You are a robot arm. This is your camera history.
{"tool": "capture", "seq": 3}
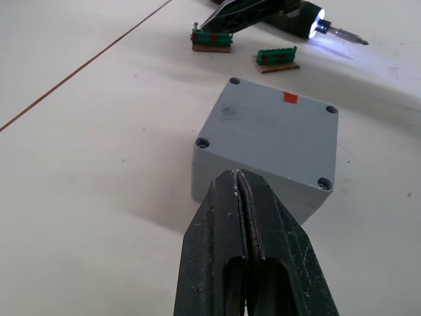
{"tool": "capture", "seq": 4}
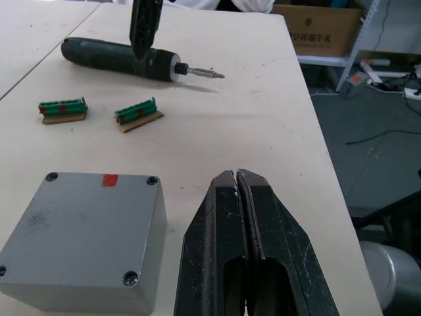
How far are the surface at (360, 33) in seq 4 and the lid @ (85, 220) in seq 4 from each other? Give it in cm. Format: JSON {"value_cm": 149.9}
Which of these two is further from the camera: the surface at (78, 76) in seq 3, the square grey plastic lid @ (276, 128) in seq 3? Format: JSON {"value": "surface at (78, 76) in seq 3"}
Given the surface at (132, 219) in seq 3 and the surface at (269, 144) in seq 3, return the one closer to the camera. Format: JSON {"value": "surface at (269, 144) in seq 3"}
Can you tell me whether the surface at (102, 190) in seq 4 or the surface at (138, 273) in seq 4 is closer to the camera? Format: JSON {"value": "surface at (138, 273) in seq 4"}
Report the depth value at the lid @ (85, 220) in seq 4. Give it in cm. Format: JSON {"value_cm": 15.0}
